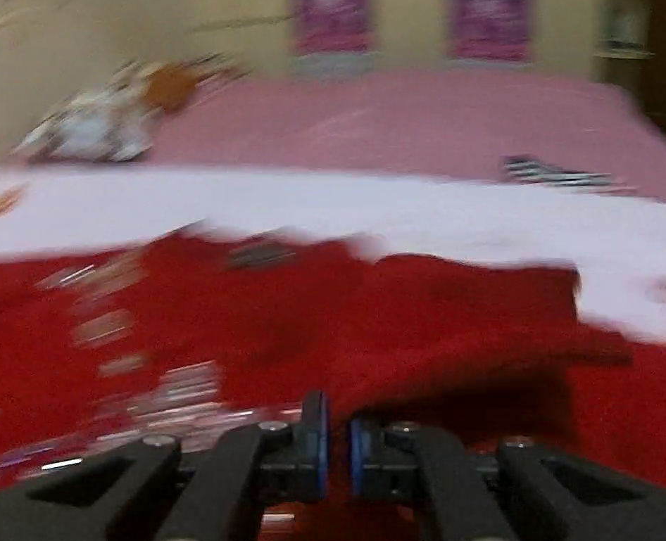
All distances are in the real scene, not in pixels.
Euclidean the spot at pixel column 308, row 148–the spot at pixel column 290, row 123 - 0.32 m
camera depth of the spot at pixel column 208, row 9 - 2.46 m
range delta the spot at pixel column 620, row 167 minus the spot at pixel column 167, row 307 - 0.72 m
